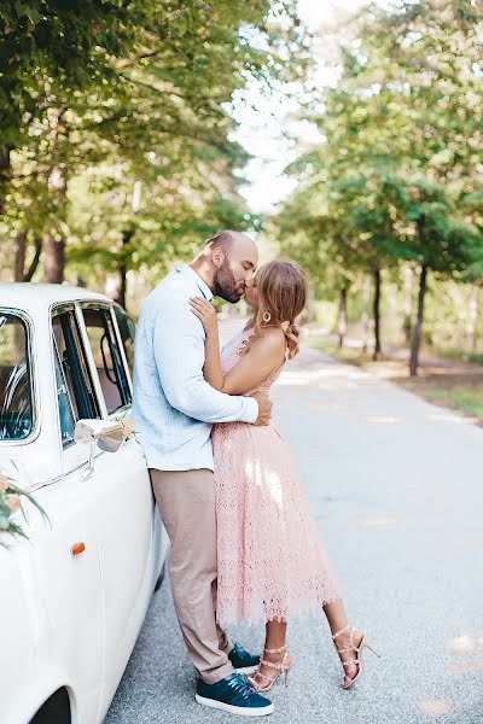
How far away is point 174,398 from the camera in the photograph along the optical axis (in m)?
3.56

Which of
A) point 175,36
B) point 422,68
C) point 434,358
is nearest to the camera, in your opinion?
point 175,36

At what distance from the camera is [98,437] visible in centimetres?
289

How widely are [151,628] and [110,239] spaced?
15621mm

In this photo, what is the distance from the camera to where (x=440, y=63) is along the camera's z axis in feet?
33.0

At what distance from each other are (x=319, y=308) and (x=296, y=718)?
192 ft

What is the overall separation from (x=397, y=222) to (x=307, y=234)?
690 cm

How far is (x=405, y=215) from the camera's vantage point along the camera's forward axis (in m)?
20.3

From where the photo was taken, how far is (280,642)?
397 cm

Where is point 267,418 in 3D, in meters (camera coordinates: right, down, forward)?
(0.11, 0.24, 3.82)

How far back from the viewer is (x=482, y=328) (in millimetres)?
33469

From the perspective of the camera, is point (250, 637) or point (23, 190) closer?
point (250, 637)

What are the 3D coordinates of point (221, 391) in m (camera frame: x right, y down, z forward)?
(-0.08, 0.12, 3.74)

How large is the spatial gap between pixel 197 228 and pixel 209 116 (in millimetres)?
6764

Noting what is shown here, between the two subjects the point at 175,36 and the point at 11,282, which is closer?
the point at 11,282

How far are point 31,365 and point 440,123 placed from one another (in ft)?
49.5

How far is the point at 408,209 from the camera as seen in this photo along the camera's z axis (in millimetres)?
19734

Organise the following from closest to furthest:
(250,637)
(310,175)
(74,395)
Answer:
(74,395) < (250,637) < (310,175)

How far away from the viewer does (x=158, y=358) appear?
142 inches

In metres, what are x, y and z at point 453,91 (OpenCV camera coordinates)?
(2.93, -3.74, 12.29)

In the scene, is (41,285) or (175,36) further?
(175,36)

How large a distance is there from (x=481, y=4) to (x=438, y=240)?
41.8 ft

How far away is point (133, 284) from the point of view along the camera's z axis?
40312mm
